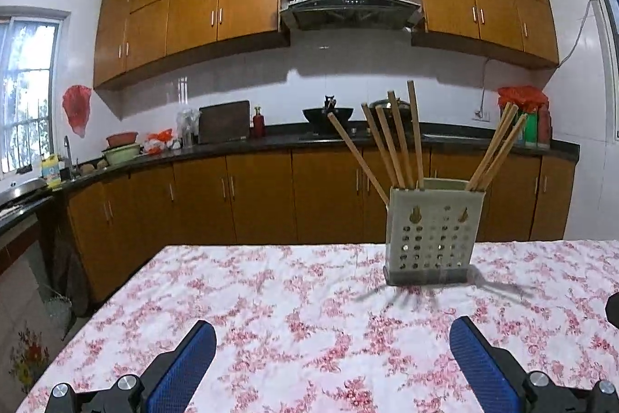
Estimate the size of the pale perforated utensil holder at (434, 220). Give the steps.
Physical size ≈ 15.7 cm
Edge pixels: (430, 284), (437, 178)
Size in the image = √((437 - 430)² + (284 - 178)²) = 106 px
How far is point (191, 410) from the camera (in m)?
0.201
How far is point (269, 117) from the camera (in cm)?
189.6
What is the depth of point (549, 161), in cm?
139.4
